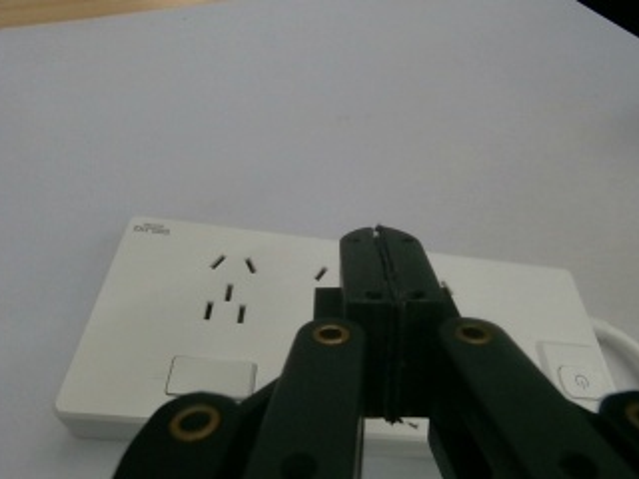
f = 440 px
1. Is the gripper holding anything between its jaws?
Nothing that can be seen.
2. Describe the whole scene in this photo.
A white power strip with slotted sockets lies on a pale, plain surface, with a white cord at its right end. A black gripper reaches in from the bottom of the view and hides part of the strip. A bit of wood-coloured surface shows at the top left.
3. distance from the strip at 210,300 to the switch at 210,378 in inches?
Approximately 1.3 in
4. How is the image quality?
Dim, slightly blurry and grainy.
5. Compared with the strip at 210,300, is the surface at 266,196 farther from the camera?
Yep
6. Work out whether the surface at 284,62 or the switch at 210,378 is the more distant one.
The surface at 284,62
